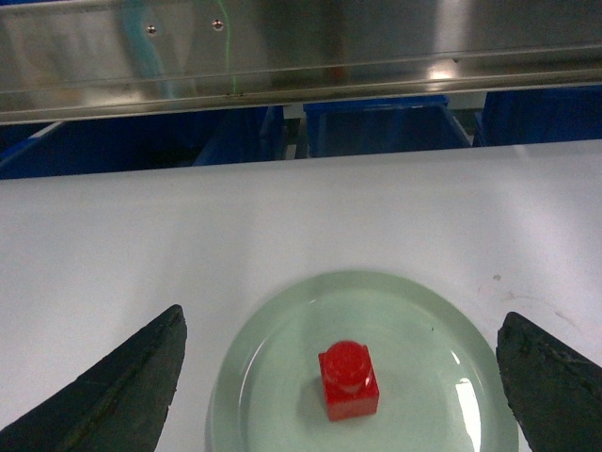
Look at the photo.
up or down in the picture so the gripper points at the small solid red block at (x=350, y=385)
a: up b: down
b: down

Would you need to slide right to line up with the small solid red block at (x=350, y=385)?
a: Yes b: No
a: Yes

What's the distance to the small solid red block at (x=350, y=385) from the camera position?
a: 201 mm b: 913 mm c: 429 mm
a: 201 mm

